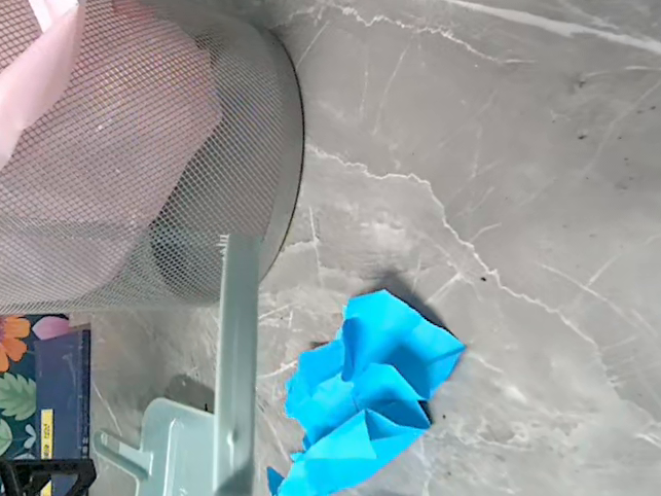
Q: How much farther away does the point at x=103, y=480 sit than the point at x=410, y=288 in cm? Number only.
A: 29.5
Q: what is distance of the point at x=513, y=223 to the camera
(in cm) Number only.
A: 34.3
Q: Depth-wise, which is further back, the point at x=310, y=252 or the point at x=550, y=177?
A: point at x=310, y=252
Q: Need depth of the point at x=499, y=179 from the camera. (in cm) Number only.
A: 35.1
